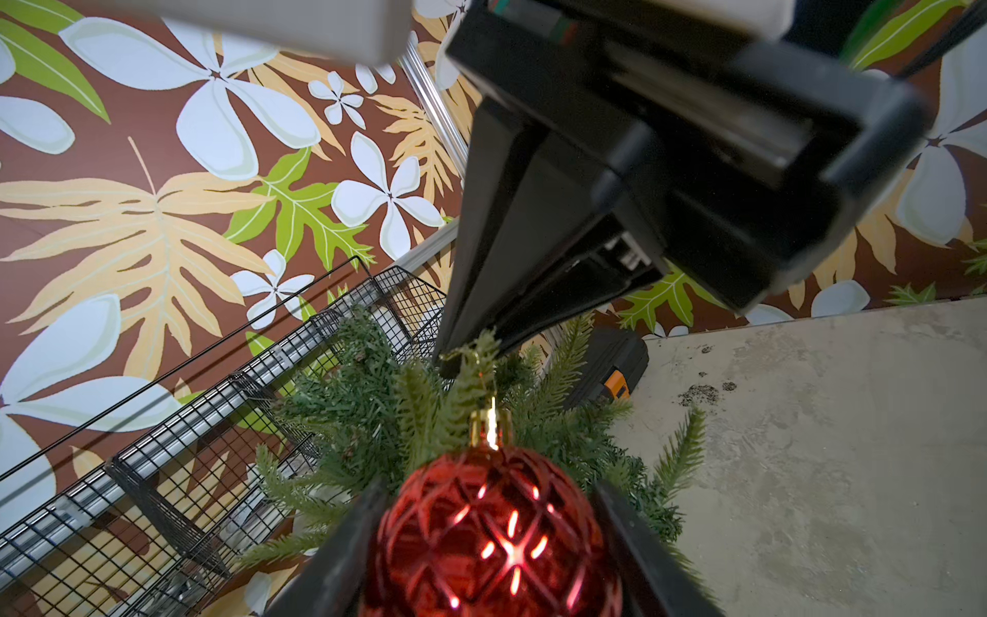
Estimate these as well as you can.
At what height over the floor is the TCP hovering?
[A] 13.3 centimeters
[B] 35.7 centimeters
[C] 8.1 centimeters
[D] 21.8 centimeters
B
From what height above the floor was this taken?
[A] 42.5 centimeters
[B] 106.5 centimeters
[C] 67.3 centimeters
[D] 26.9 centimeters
A
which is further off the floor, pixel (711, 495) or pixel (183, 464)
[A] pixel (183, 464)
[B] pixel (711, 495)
A
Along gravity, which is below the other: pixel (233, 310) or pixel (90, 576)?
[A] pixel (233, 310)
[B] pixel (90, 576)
B
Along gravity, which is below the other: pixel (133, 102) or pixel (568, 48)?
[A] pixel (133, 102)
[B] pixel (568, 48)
B
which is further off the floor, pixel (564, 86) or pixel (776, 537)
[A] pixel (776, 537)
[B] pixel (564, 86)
B
